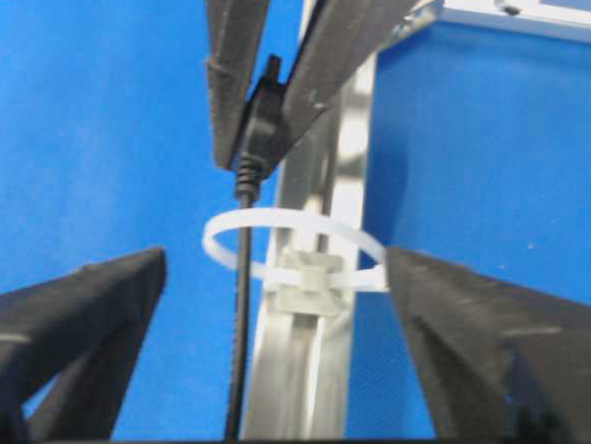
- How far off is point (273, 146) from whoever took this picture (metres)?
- Somewhere near 0.166 metres.
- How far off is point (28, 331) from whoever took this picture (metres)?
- Somewhere near 0.096 metres.
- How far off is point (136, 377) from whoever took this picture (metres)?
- Somewhere near 0.218 metres.
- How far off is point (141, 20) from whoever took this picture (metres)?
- Somewhere near 0.287 metres.
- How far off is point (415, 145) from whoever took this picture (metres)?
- Somewhere near 0.268 metres.
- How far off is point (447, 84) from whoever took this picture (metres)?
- Somewhere near 0.283 metres.
